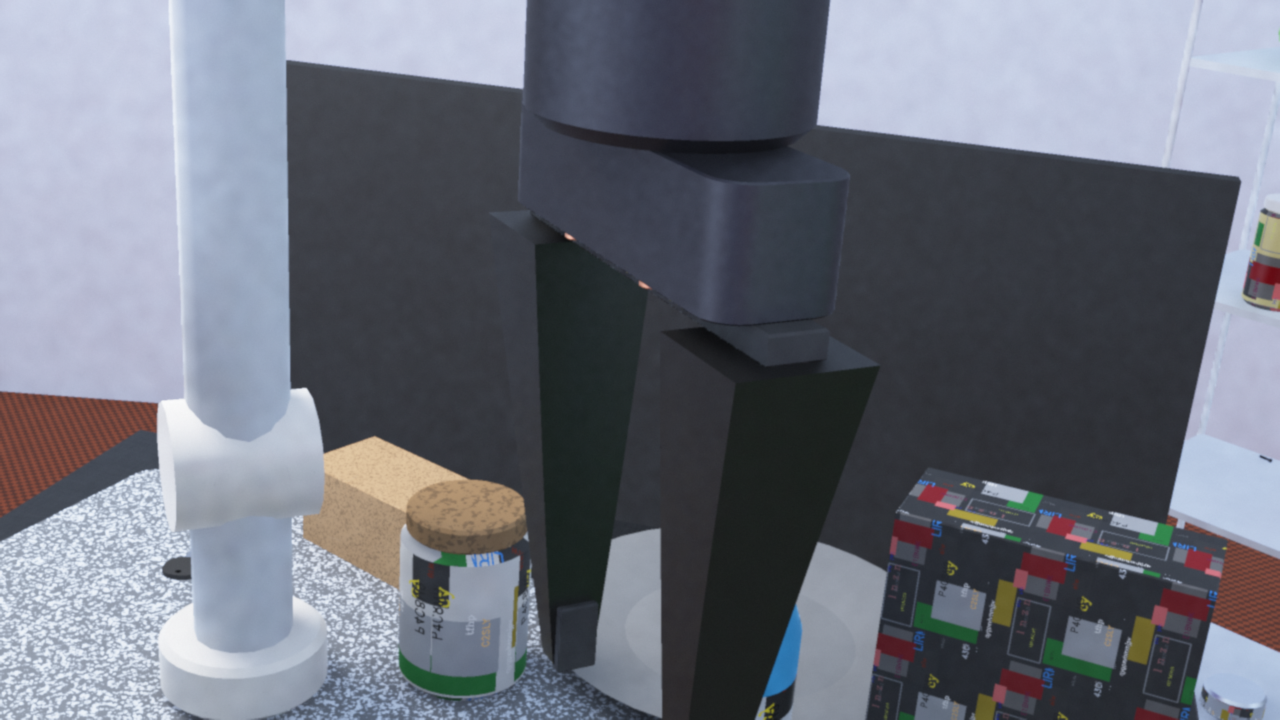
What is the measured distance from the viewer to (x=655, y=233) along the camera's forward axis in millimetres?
262

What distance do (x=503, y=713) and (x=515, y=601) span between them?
0.216ft

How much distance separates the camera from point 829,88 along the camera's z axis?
3270 mm

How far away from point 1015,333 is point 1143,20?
2.25 meters

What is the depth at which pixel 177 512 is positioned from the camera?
0.77m

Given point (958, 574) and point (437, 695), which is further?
point (437, 695)

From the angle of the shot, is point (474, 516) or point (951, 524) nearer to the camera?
point (951, 524)

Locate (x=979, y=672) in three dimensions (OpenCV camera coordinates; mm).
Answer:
(161, 148, 693)

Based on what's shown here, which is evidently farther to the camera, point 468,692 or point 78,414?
point 78,414

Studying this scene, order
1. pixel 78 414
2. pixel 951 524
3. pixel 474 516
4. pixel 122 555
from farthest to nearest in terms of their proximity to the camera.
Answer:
pixel 78 414 > pixel 122 555 > pixel 474 516 > pixel 951 524

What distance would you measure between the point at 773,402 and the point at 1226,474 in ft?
6.67

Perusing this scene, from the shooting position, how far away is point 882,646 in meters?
0.71

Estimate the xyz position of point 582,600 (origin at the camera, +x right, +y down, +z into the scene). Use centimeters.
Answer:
(-1.4, 5.7, 34.9)

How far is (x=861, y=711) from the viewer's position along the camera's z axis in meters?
0.85

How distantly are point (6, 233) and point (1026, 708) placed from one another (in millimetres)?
3239

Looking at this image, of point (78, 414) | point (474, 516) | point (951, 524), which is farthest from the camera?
point (78, 414)

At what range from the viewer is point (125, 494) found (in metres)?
1.07

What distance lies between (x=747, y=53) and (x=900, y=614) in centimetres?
49.4

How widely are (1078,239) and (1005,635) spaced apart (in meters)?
0.58

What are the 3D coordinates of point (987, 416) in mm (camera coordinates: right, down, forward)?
(298, 48, 1254)

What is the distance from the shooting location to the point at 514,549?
83.3 centimetres

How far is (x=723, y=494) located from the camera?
0.25m

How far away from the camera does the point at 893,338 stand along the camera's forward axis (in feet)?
4.12
